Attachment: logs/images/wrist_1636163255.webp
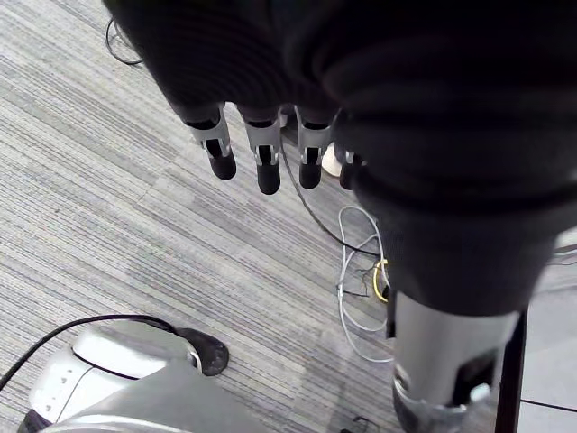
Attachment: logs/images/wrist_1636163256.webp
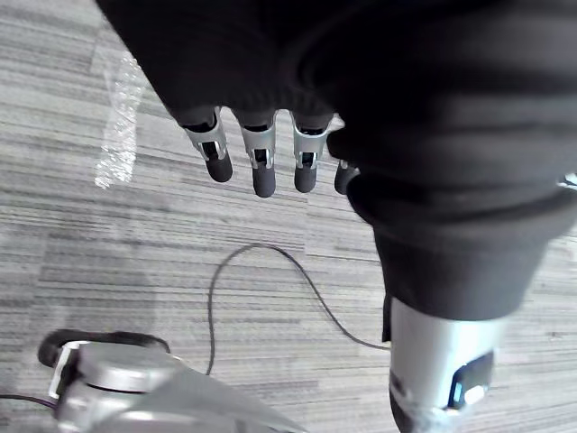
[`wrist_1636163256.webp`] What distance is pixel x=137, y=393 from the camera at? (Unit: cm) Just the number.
23.1

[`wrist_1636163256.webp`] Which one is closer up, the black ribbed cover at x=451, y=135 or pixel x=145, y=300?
black ribbed cover at x=451, y=135

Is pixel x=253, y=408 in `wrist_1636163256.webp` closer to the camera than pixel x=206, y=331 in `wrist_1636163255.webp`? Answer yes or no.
yes

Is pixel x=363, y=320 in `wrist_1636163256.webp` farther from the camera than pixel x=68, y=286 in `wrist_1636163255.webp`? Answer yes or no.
yes

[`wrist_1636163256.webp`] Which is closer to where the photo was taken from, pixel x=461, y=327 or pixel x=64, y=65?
pixel x=461, y=327

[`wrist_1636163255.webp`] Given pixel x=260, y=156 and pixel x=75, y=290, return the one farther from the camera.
pixel x=75, y=290

